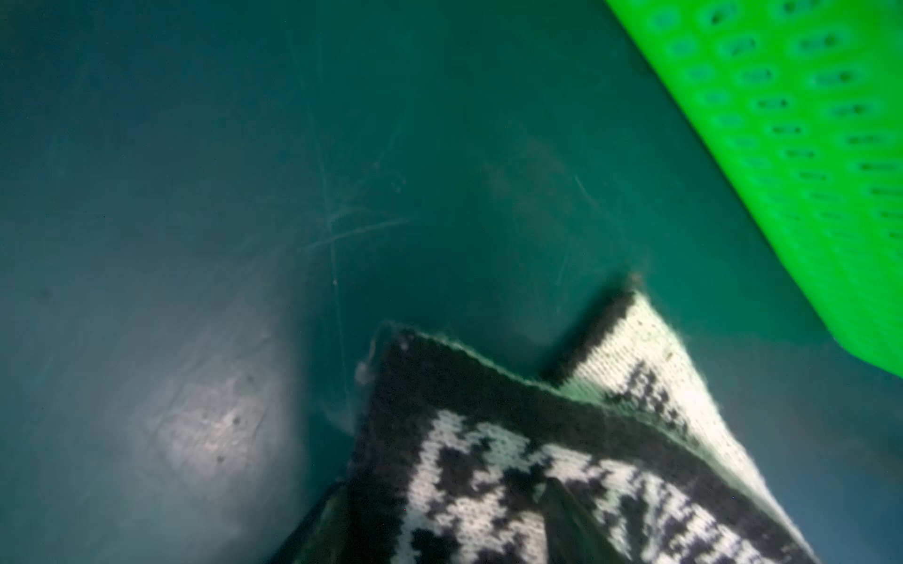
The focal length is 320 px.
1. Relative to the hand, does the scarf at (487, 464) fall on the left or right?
From what I can see, right.
